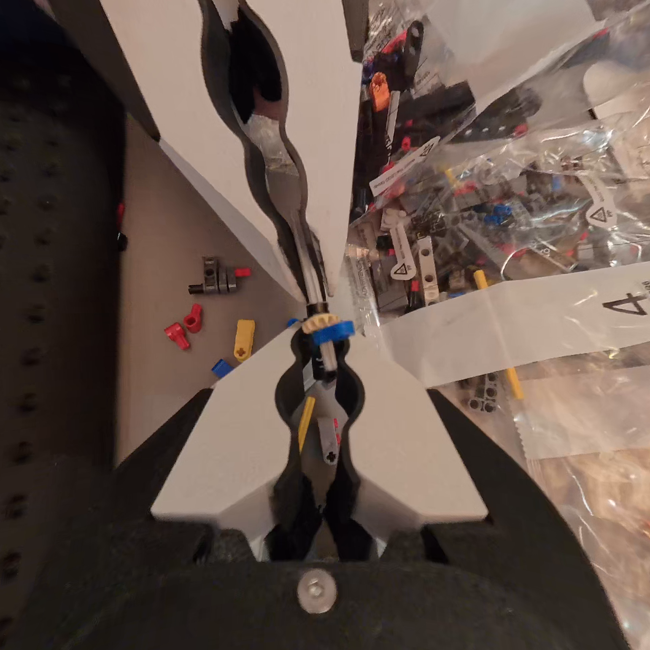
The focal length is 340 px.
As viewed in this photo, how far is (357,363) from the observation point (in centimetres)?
10.4

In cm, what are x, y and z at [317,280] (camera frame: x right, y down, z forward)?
(-0.3, -1.4, 11.7)

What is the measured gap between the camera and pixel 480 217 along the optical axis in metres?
0.200

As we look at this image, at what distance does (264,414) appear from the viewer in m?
0.084

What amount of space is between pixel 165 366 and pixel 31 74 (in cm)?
20.4

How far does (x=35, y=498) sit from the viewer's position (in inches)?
5.23

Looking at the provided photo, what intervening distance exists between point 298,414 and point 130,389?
8.8 centimetres

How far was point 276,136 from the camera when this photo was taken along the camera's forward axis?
0.724 feet

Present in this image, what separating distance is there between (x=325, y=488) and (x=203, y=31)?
173mm

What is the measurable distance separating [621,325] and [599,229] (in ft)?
0.162

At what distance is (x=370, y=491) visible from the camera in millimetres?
66

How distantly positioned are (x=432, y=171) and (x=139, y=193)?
18.1 centimetres

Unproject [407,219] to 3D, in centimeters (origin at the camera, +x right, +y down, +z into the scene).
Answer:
(4.9, -6.1, 21.1)

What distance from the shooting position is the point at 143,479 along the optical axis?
0.217 feet

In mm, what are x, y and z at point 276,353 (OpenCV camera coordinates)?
(-16, 10, 108)

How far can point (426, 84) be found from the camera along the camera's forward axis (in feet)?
0.605

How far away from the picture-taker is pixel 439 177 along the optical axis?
0.216 metres

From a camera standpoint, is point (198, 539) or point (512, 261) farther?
point (512, 261)

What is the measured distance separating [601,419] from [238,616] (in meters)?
0.198
